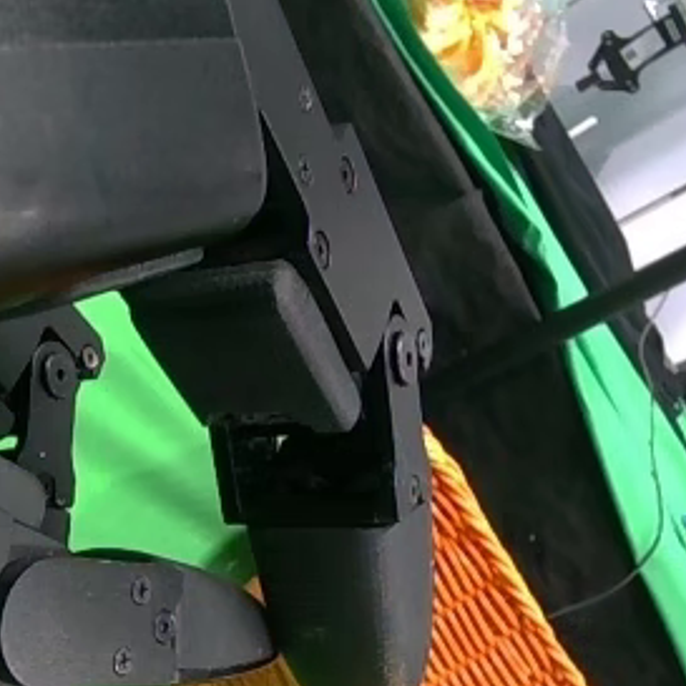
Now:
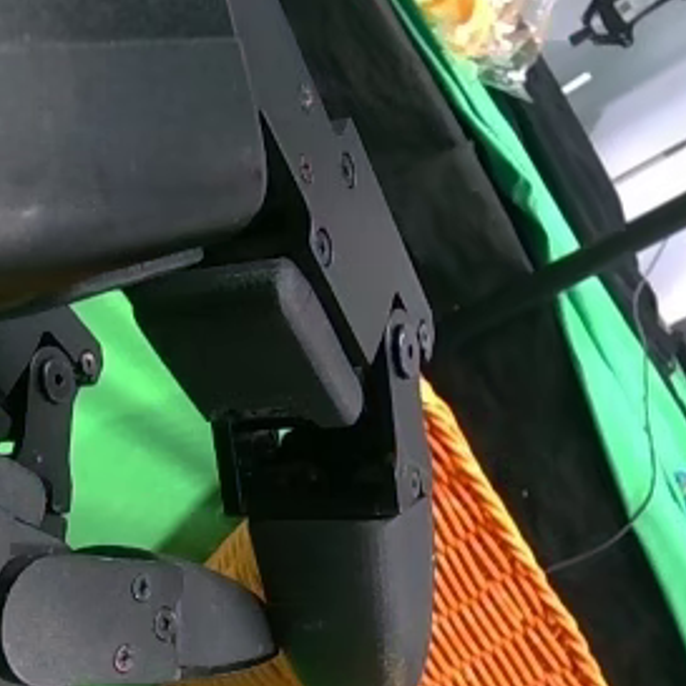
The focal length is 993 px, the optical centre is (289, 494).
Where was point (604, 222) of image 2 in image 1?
[610, 265]
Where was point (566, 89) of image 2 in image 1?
[573, 133]
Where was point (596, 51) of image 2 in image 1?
[603, 97]
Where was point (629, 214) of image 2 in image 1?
[636, 261]
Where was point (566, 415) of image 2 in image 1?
[573, 461]
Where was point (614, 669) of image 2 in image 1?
out of view
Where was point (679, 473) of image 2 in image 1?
out of view
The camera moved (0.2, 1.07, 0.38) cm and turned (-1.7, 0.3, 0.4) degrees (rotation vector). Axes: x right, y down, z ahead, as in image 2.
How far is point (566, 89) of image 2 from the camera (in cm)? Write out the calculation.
Same point in image 1: (573, 133)
Lens distortion: small
Without the rotation = (573, 133) rotated by (1.7, -0.3, -0.4) degrees = (568, 98)
Parallax in y = 98 - 89 = 9 px, too small to triangulate
Depth ≈ 138.4 cm
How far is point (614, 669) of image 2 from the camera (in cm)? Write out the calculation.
Same point in image 1: out of view, so can't triangulate
Depth ≈ 90.6 cm
